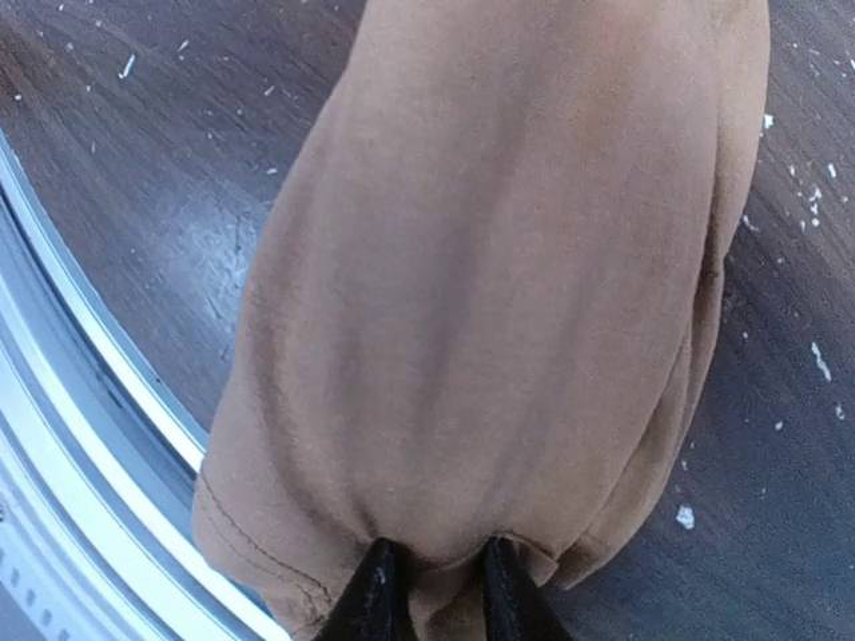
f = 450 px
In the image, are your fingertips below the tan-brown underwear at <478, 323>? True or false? true
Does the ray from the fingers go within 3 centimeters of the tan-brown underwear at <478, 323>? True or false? false
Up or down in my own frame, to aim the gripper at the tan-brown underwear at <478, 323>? up
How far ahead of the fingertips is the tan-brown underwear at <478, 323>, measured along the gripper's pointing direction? roughly 19 millimeters
